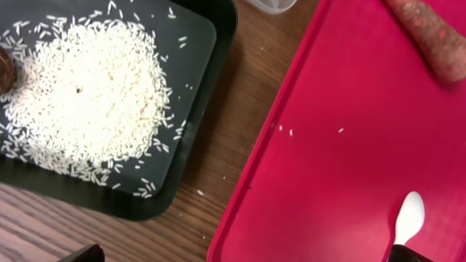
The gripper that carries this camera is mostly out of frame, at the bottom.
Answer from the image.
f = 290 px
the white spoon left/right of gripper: Right
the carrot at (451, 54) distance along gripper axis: 227 millimeters
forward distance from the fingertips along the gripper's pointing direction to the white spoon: 180 millimeters
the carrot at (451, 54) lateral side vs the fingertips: Right
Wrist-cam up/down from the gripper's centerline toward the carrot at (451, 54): Up
